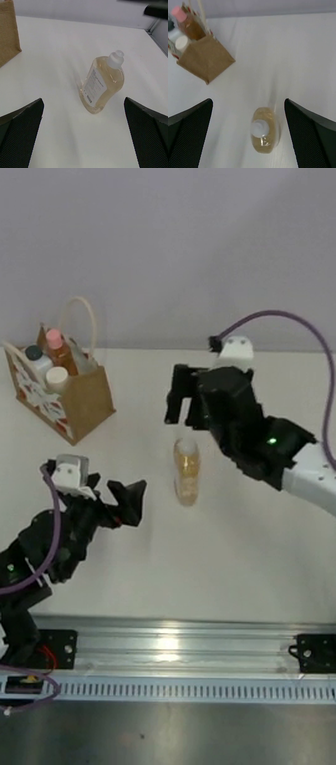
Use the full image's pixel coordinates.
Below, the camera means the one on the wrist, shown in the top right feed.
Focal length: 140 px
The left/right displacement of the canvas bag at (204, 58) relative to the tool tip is 14.0 centimeters to the left.
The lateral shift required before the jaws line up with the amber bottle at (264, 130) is 2.6 centimeters to the right.
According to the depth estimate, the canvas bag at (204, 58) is 43.2 centimeters from the camera.
